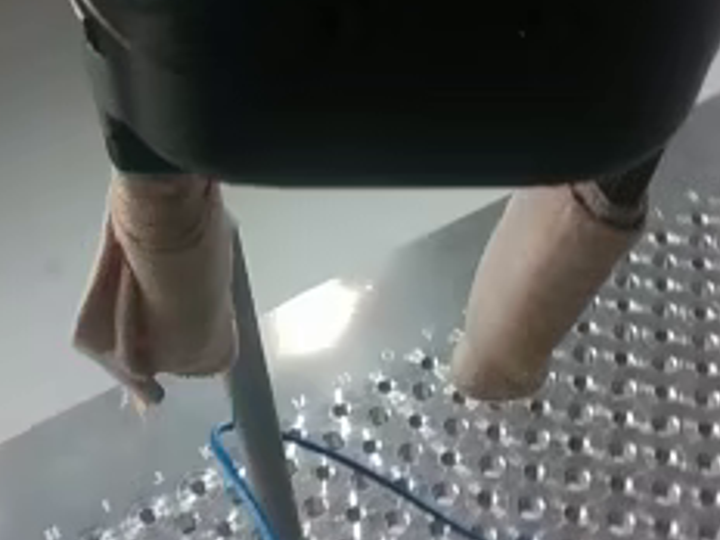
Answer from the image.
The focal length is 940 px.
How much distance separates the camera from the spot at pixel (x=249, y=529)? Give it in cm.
31.9 centimeters
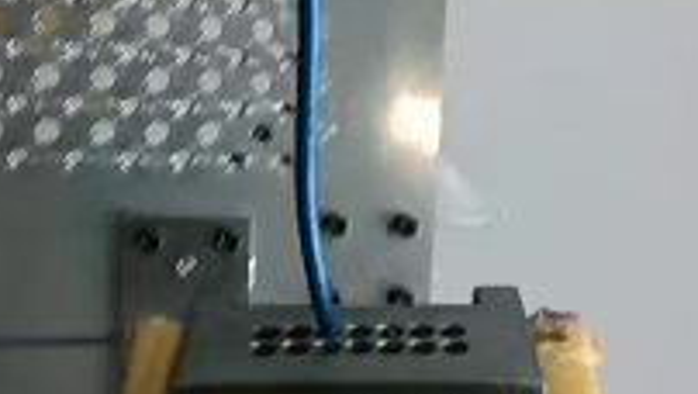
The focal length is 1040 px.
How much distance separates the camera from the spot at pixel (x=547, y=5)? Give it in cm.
104.6 centimeters
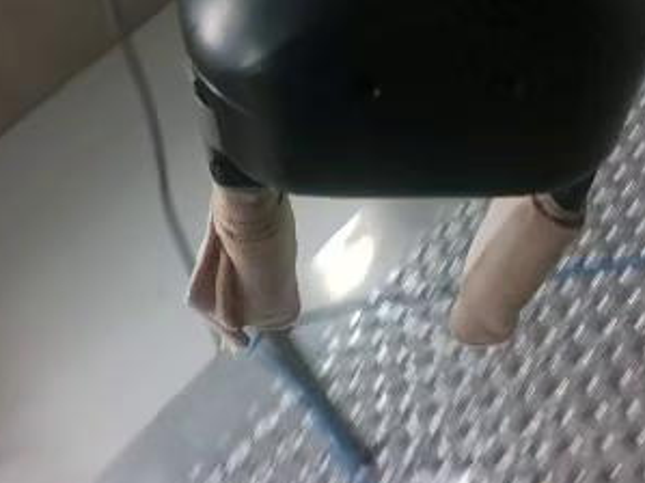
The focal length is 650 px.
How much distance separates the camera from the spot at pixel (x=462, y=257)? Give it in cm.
37.4 centimeters
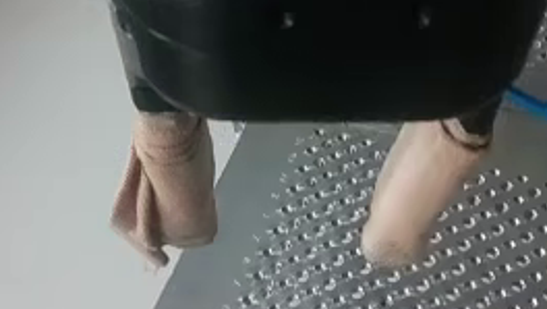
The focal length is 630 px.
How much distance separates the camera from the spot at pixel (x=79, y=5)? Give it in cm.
176.2 centimeters
